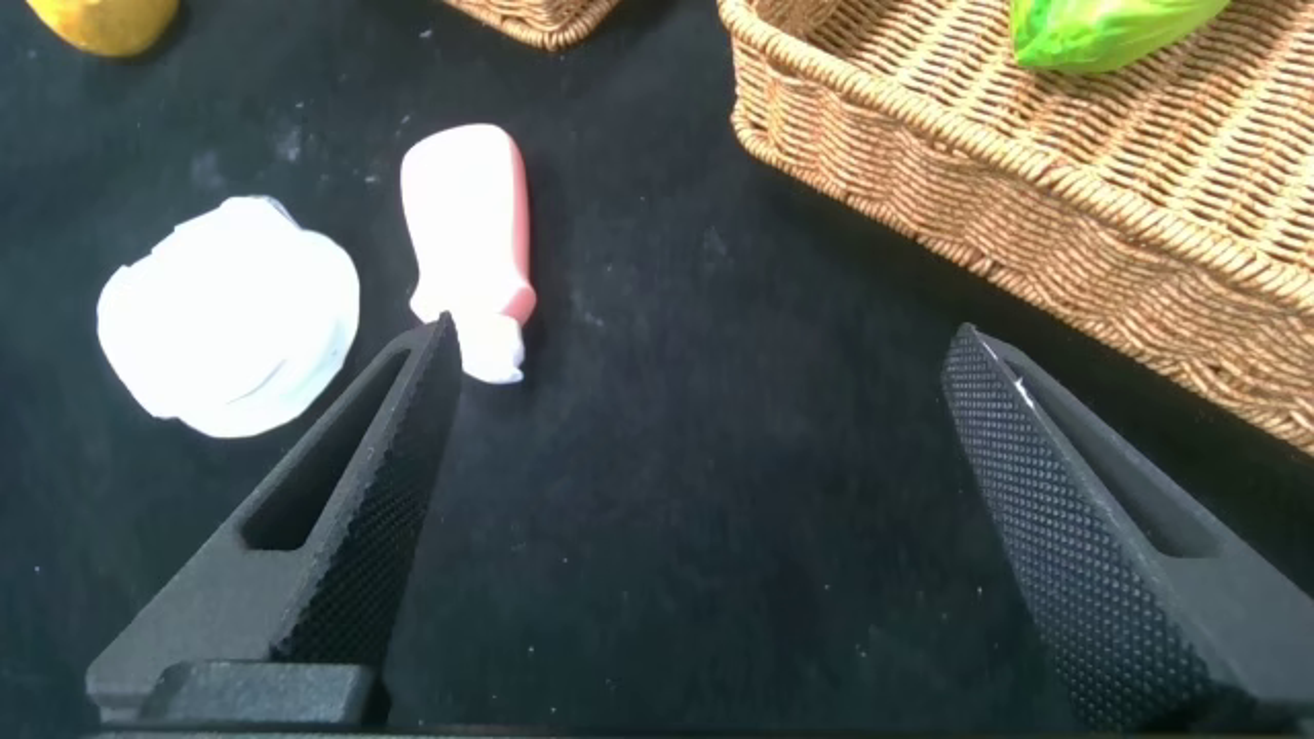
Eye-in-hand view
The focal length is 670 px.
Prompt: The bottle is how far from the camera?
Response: The range from the camera to the bottle is 27.5 cm.

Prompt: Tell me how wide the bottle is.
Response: From the image, the width of the bottle is estimated at 4.8 cm.

